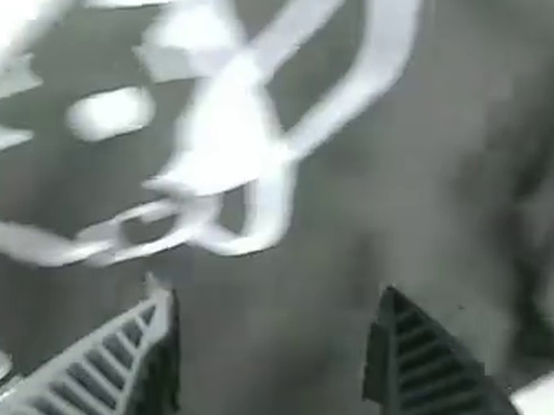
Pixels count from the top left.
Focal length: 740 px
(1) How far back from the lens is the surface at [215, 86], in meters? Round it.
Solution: approximately 0.18 meters
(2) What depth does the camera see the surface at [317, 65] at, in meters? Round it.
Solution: approximately 0.18 meters
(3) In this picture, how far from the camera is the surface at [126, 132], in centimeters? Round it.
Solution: approximately 18 centimeters
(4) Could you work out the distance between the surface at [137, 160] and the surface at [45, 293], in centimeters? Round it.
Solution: approximately 4 centimeters
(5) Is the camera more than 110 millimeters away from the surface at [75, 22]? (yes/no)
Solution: yes
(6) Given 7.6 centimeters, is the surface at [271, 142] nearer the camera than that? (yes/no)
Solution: no
